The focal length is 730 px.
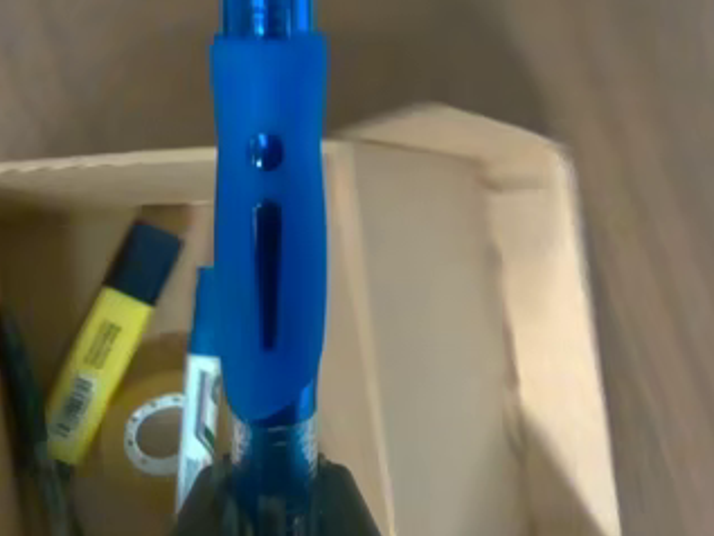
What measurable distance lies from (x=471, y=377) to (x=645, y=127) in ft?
0.636

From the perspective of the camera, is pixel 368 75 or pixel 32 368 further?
pixel 368 75

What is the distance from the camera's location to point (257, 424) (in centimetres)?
7.9

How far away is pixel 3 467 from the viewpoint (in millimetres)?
287

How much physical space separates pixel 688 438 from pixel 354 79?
26.5 centimetres

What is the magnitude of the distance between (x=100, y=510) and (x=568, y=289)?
236mm

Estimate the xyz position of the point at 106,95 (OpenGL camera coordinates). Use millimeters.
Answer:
(-118, 82, -332)

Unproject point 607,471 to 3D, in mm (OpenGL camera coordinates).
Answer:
(114, -94, -356)

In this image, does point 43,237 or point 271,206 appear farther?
point 43,237

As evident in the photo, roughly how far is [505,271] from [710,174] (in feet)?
0.517

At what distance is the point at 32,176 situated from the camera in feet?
0.824

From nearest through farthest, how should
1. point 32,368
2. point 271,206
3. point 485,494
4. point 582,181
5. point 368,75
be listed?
point 271,206 < point 32,368 < point 485,494 < point 368,75 < point 582,181

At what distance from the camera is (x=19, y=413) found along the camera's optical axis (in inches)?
11.63

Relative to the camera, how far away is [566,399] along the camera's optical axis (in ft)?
1.178

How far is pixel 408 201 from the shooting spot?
297mm

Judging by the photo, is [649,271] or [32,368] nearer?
[32,368]

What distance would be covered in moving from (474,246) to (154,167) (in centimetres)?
16.4

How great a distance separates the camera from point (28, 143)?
0.319 meters

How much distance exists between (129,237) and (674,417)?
0.305m

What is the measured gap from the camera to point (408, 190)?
11.76 inches

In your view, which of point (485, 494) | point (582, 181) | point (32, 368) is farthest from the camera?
point (582, 181)

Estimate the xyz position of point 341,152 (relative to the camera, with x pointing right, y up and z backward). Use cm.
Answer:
(-0.6, 4.1, -25.7)

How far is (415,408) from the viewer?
0.281 m
